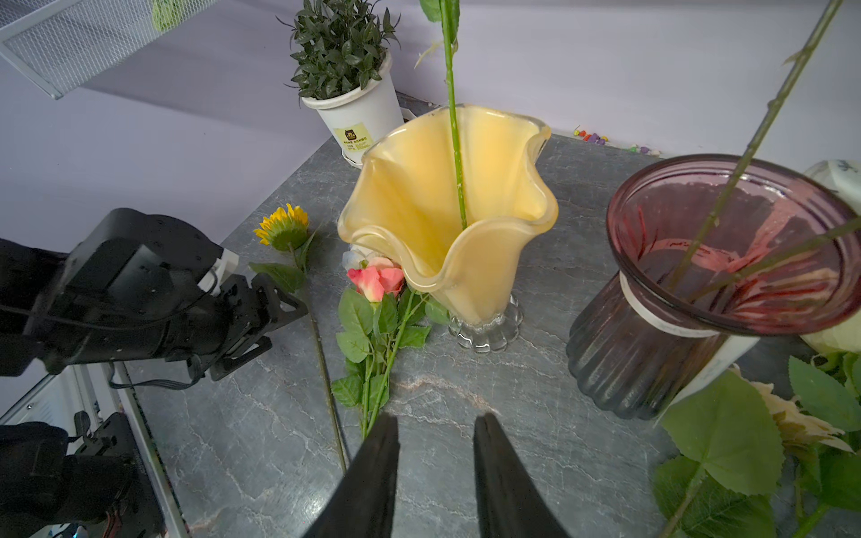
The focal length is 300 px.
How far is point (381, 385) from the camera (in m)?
0.350
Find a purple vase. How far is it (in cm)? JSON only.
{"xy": [635, 355], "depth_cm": 21.2}
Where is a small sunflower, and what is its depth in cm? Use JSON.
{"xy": [282, 232], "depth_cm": 49.2}
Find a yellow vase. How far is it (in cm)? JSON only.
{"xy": [402, 211], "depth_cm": 23.6}
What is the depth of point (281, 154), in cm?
67.7
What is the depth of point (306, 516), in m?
0.318
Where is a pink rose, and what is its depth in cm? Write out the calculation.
Pixel: (378, 281)
Edge pixels: (369, 260), (384, 293)
Apparent span = sqrt((384 - 369)^2 + (293 - 260)^2) = 36 px
Real span: about 4.6 cm
Distance from the camera = focal length * real span / apparent span = 300 * 4.6 / 36 = 38.3 cm
